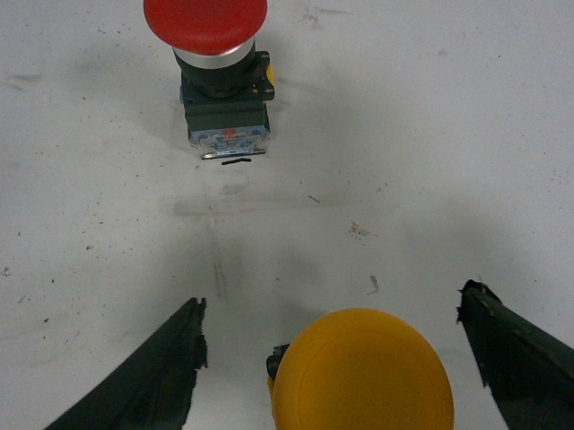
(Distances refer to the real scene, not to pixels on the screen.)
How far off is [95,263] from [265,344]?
0.08 m

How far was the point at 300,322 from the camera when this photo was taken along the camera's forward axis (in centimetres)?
15.1

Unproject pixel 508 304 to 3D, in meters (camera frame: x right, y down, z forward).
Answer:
(0.099, 0.038, 0.159)

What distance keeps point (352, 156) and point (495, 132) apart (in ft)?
0.26

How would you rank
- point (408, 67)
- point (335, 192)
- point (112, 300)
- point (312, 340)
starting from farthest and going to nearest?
point (408, 67), point (335, 192), point (112, 300), point (312, 340)

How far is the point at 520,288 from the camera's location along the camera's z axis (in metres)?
0.16

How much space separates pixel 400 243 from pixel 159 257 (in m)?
0.11

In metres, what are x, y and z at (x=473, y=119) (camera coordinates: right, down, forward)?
(0.100, -0.054, 0.190)

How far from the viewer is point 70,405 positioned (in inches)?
5.42

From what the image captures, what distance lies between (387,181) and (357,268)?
0.05m

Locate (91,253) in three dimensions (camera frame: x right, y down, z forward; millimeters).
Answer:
(-87, 15, 157)

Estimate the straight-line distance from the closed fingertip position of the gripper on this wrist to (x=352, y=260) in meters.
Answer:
0.07

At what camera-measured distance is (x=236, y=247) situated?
16.1 centimetres

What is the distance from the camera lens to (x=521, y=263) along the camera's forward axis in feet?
0.54

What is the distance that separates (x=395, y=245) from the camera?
0.17 m

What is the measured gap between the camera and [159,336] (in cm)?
8.1

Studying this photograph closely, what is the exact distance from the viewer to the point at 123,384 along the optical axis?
0.07 m

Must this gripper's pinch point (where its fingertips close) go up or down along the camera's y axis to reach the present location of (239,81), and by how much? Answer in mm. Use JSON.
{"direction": "up", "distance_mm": 74}

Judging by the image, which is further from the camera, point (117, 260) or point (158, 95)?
point (158, 95)

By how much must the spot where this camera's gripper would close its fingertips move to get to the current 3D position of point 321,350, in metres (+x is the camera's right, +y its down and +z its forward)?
(-0.001, 0.006, -0.024)

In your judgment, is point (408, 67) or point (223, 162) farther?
point (408, 67)

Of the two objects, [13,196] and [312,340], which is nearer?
[312,340]

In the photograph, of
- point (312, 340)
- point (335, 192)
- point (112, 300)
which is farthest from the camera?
point (335, 192)

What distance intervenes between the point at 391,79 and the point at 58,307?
19.7cm

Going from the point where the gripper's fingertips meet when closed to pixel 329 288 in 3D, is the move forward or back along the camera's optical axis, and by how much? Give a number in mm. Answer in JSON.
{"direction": "forward", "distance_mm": 56}

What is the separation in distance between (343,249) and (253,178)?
2.14 inches

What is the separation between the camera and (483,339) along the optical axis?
0.291 feet
